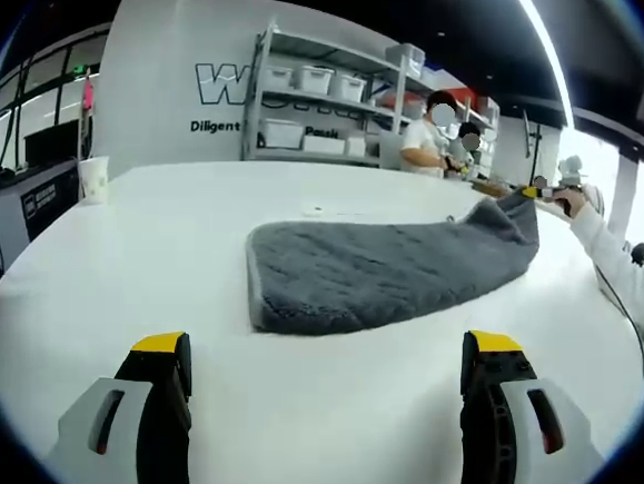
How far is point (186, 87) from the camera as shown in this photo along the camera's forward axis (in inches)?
66.02

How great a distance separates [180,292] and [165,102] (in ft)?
8.149

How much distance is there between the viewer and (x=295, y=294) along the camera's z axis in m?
0.157

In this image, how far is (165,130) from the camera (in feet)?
5.789

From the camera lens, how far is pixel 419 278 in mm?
201

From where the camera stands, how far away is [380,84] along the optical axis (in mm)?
2589

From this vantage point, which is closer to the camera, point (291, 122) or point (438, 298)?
point (438, 298)

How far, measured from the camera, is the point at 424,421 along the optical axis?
3.48 inches

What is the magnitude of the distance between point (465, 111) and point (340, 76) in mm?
2305

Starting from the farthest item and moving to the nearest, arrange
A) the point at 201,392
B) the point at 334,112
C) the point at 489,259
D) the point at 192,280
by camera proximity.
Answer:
1. the point at 334,112
2. the point at 489,259
3. the point at 192,280
4. the point at 201,392

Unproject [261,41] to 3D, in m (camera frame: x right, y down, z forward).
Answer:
(-0.609, -1.989, 1.662)

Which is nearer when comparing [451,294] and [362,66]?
[451,294]

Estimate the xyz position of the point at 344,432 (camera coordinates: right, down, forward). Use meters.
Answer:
(0.010, 0.091, 0.085)

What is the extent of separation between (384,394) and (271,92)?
2308 millimetres

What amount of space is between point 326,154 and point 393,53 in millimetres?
1705

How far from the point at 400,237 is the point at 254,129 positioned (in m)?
1.824

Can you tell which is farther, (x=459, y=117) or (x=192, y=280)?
(x=459, y=117)

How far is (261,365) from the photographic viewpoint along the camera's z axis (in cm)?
11.7

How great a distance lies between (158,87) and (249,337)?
101.91 inches

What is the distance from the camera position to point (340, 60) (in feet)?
6.699

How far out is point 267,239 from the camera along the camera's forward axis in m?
0.228

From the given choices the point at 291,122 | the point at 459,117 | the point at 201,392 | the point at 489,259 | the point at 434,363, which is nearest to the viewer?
the point at 201,392

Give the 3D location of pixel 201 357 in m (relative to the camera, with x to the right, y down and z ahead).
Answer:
(-0.069, 0.067, 0.112)
